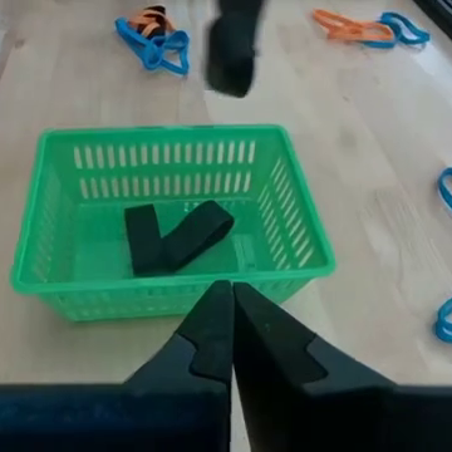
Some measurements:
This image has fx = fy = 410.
Q: If the goal is to get the short orange stretch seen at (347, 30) farther from the photo's vertical midline, should I tap its right or left side? Return JSON.
A: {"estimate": "left"}
Q: Suppose the short orange stretch and a cup placed at the exact middle of the image trade positions. Which way does the short orange stretch travel, left or right? Return JSON.
A: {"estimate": "left"}
Q: Should a planner that only sees the right half of the picture be able to grasp the green basket seen at (109, 170)? Return JSON.
A: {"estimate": "no"}
